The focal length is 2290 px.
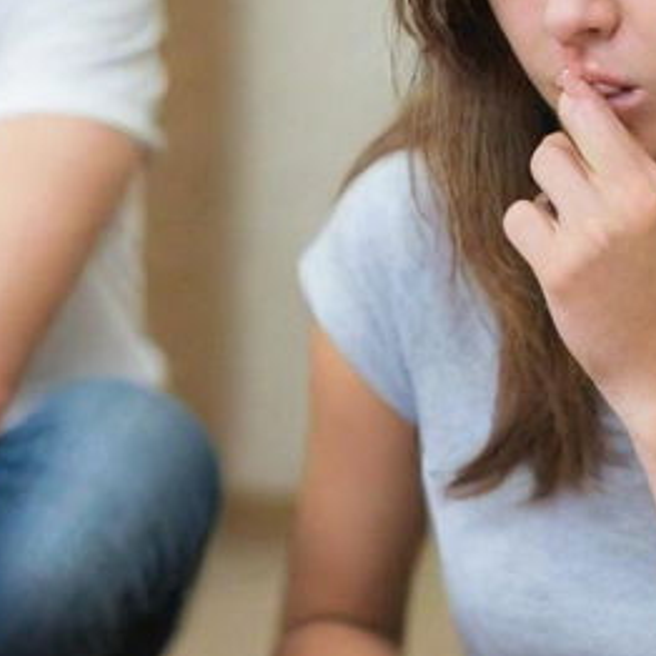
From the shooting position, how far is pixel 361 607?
122 centimetres

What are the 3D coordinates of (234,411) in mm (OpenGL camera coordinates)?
(-101, -90, -2467)

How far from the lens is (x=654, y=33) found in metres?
0.95

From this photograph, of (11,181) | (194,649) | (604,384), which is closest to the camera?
(604,384)

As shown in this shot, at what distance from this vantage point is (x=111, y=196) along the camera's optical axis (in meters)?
1.50

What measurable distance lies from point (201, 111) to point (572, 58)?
5.03 feet

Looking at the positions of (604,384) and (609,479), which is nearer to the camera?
(604,384)

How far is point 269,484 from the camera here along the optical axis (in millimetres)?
2434

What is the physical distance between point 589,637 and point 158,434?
522 millimetres

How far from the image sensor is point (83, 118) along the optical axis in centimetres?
149

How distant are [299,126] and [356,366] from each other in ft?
4.02

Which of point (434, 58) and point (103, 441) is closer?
point (434, 58)

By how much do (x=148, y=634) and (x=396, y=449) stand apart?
1.48ft

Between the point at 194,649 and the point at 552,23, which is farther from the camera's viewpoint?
the point at 194,649

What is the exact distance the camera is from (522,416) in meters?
1.11

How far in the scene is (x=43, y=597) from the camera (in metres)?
1.48

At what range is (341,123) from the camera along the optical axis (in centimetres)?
236

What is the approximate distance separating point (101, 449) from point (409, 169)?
43cm

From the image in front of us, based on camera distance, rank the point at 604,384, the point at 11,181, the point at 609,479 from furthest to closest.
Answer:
the point at 11,181
the point at 609,479
the point at 604,384

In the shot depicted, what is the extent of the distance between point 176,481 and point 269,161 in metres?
0.93

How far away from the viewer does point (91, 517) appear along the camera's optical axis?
1.49 meters

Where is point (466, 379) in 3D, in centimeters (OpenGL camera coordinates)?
(7, -3, -117)

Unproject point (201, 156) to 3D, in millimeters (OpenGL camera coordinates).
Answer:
(-137, 186, -2485)
